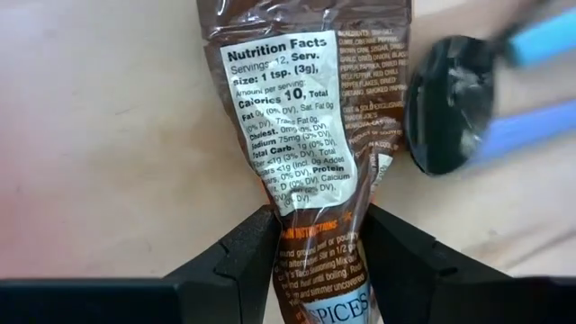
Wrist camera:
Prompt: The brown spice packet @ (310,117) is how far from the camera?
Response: Approx. 0.09 m.

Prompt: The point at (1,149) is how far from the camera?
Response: Approx. 0.10 m.

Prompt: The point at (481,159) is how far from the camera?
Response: Approx. 0.13 m.

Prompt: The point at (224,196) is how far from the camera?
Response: Approx. 0.12 m.

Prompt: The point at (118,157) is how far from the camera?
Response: Approx. 0.11 m.

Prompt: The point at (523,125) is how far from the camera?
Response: Approx. 0.13 m.

